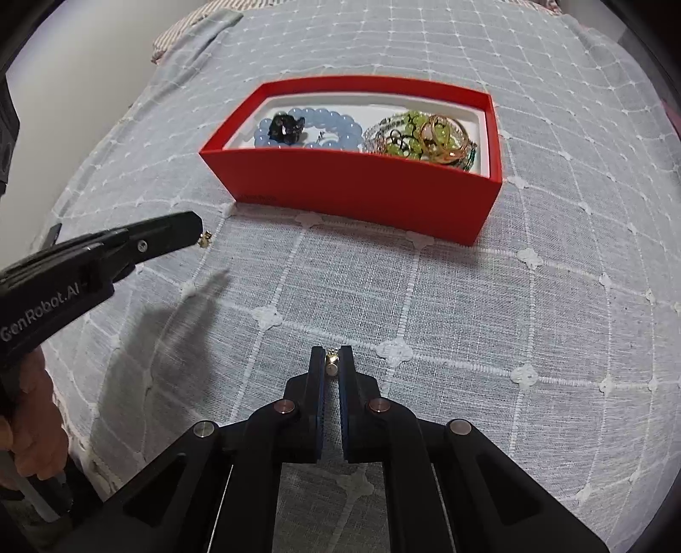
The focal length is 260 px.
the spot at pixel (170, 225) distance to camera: 0.099 m
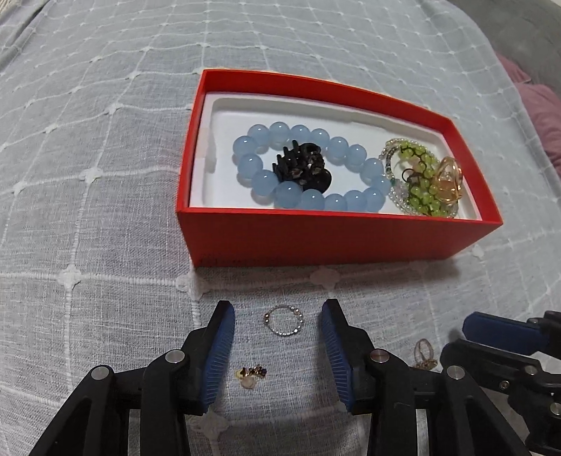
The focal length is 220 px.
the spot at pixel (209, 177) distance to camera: 0.110 m
